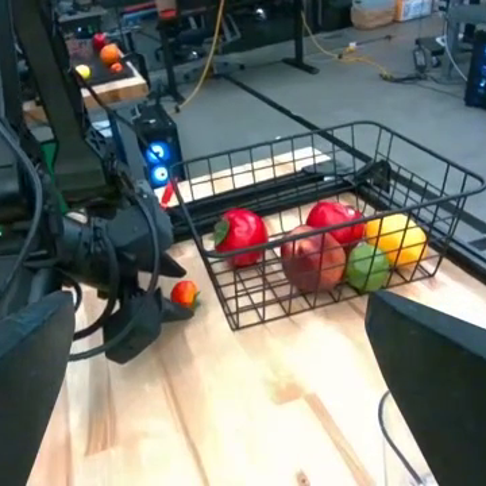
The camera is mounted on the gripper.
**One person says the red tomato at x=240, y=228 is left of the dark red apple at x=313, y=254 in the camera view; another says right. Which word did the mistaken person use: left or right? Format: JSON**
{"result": "right"}

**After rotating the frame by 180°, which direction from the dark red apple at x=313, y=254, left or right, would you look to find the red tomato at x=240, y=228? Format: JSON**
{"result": "right"}

